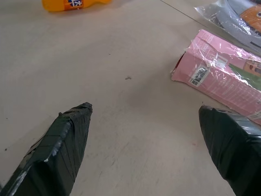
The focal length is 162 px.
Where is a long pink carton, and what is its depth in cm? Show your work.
Pixel: (222, 79)
Edge pixels: (215, 100), (241, 49)
Span in pixels = √((241 − 215)² + (100 − 49)²) = 57 px
Real span ≈ 6.8 cm
Distance from the camera = focal length × real span / span in pixels = 162 × 6.8 / 57 = 19.3 cm
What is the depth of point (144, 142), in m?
0.152
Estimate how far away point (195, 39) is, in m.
0.193
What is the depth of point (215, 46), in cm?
19.1
